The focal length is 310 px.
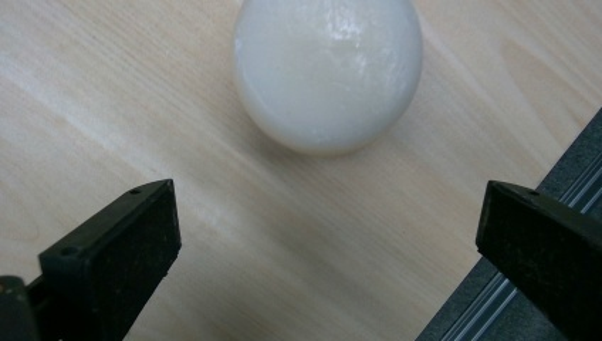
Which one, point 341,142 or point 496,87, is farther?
point 496,87

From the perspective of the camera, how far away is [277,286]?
14.1cm

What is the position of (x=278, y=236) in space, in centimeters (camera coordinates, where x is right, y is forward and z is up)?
(-1.0, 13.9, -3.0)

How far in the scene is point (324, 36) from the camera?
9.1 cm

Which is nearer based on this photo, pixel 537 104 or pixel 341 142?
pixel 341 142

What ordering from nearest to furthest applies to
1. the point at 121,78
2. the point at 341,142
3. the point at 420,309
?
1. the point at 341,142
2. the point at 121,78
3. the point at 420,309

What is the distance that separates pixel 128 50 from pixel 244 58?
0.210ft

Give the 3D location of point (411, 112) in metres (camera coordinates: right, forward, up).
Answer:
(0.050, 0.138, 0.026)

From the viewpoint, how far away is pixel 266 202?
137mm

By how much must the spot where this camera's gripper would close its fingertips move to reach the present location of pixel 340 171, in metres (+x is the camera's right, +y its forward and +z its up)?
(0.009, 0.026, 0.006)

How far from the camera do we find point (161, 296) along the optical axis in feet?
0.45

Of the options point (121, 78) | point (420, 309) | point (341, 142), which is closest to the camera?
point (341, 142)

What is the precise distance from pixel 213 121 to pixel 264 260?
6.5 cm

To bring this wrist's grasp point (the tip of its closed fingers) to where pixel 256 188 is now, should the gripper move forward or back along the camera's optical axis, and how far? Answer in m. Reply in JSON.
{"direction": "forward", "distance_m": 0.023}

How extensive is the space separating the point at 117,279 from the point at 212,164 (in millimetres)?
75

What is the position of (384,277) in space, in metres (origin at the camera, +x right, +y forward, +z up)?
(0.039, 0.145, -0.051)

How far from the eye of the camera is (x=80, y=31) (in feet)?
0.41

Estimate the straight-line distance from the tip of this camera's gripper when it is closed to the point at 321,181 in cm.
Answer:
2.6

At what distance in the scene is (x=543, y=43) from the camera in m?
0.14

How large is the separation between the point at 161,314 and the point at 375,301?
99 millimetres

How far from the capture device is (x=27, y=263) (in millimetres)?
131

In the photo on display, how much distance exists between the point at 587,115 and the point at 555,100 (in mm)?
18

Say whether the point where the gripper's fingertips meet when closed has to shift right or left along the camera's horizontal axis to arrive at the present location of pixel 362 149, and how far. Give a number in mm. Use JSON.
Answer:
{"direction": "right", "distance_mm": 19}

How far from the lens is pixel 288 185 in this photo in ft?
0.45

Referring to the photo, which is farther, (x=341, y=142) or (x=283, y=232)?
(x=283, y=232)

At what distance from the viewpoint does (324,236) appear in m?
0.14

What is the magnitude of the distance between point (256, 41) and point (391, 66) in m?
0.04
